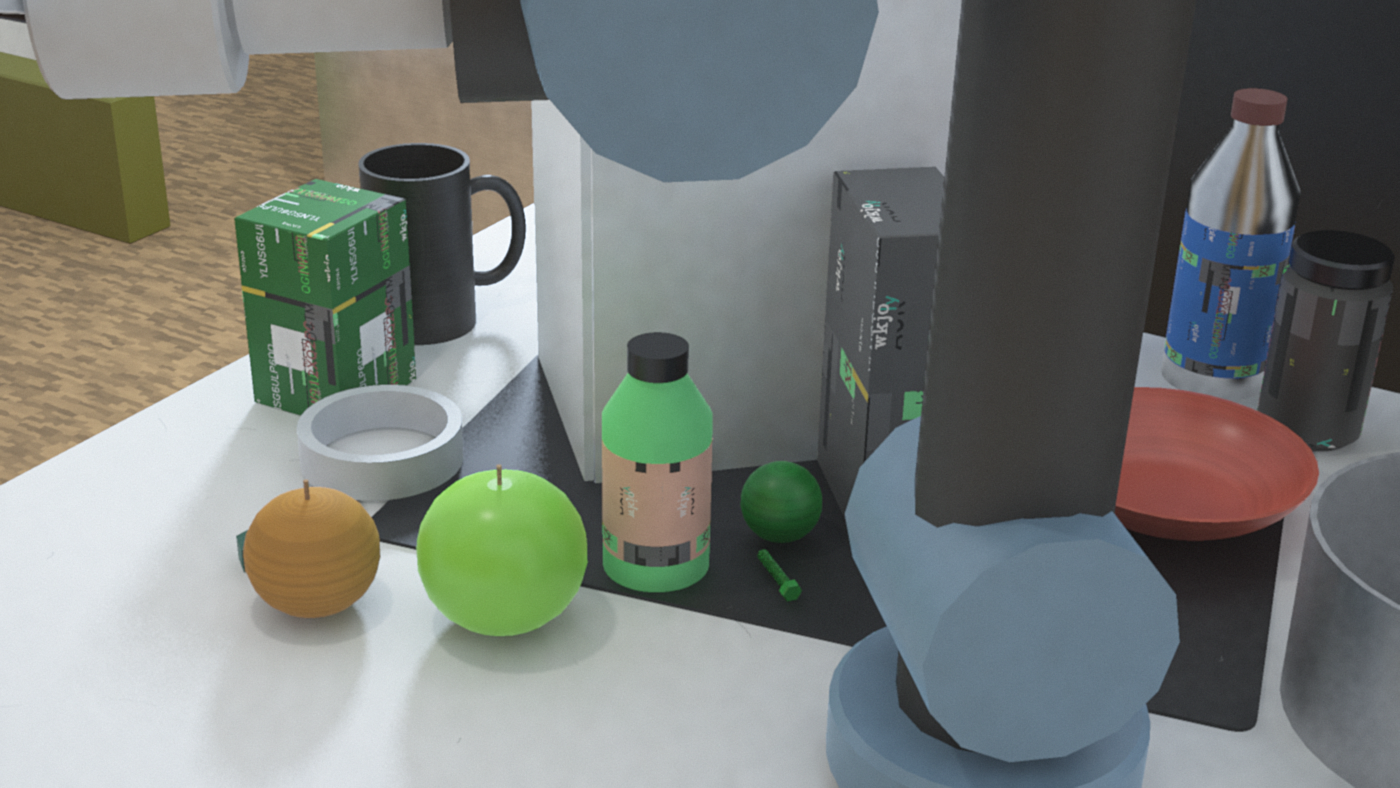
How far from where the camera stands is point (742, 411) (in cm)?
98.6

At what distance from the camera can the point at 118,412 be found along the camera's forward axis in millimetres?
2695

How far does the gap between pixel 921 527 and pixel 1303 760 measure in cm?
22.6

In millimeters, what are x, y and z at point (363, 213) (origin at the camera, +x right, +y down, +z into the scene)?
(-194, -104, 1019)

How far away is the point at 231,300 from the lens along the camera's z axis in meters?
3.064

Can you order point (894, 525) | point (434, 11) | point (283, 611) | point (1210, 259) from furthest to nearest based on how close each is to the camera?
point (1210, 259) → point (283, 611) → point (894, 525) → point (434, 11)

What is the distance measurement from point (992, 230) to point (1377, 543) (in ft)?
1.135

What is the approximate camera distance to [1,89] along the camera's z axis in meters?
3.286

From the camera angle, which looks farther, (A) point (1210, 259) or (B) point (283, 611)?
(A) point (1210, 259)

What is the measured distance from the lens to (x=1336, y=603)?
75.6 cm

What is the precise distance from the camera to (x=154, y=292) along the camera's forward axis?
3088 mm

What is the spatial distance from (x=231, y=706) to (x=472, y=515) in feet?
0.454

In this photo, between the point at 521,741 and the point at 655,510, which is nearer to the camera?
the point at 521,741

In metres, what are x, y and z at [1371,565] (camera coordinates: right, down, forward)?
(0.328, 0.084, 0.864)

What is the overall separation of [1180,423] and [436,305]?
1.524 ft

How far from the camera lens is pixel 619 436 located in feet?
2.808

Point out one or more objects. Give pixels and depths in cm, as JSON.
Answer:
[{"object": "mug", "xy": [442, 231], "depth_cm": 111.1}, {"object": "bolt", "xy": [780, 577], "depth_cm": 89.1}]

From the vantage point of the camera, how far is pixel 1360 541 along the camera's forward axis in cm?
85.4
